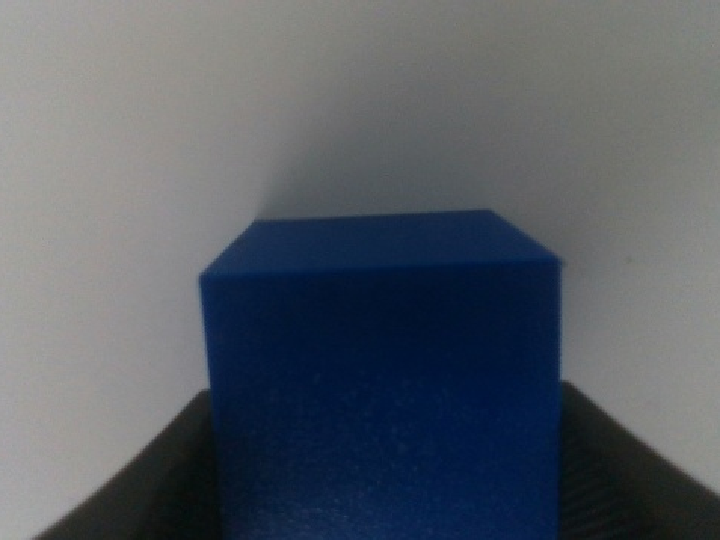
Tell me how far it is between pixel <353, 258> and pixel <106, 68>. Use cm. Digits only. 7.5
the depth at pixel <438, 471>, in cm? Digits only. 10.0
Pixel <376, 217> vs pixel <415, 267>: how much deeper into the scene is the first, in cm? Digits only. 4.5
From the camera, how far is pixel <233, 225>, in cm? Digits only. 14.6
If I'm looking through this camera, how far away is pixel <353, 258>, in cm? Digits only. 10.2
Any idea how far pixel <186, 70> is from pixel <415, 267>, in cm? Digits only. 7.4
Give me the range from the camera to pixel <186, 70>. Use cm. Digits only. 14.1
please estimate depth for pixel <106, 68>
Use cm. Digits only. 14.1
